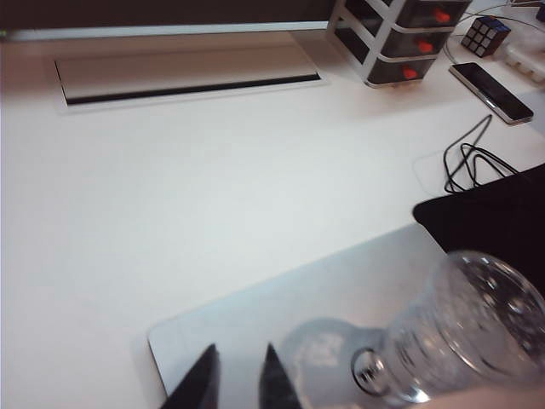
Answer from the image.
> Gripper needs to go left or right to reach the cup?
Right.
> Tell me the distance between the camera and the laptop.
~0.376 m.
> Test item: indicate whether the laptop is located left or right of the gripper.
Right.
> Report the depth value at the cup.
~0.237 m.
